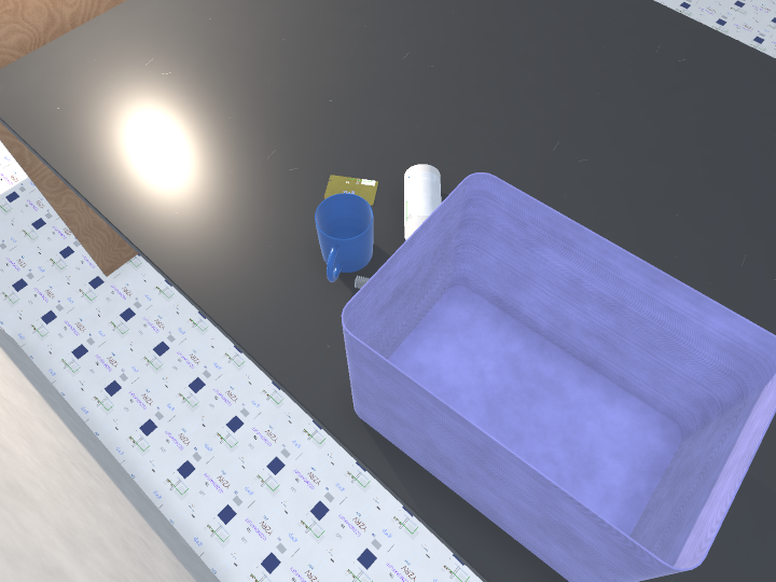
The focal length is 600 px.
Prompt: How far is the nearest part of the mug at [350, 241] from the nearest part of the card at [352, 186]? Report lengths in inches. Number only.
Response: 2.3

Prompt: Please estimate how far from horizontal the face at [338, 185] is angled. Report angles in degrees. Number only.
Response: 0

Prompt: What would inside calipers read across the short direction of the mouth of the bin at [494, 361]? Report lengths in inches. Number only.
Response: 10.3

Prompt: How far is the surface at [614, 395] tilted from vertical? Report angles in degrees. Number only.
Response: 90

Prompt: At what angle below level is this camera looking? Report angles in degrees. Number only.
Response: 60

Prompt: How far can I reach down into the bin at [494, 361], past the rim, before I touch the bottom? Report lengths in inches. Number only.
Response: 10.3

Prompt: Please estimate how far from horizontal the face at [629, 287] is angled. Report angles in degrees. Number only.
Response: 90

